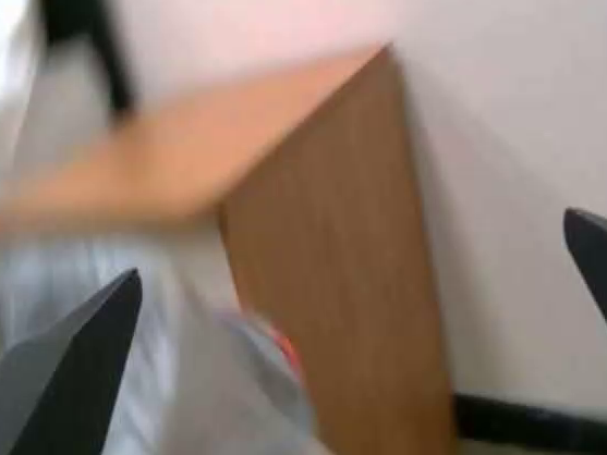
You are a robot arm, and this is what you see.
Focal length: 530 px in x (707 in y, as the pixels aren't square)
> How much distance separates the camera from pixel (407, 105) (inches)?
approximately 24.8 inches
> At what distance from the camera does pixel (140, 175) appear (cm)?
approximately 49.0 centimetres
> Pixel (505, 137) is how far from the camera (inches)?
approximately 22.8 inches
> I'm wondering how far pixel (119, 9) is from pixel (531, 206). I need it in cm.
approximately 65.1 centimetres
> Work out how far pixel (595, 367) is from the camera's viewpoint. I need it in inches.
approximately 24.4 inches
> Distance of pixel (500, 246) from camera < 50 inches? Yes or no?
yes
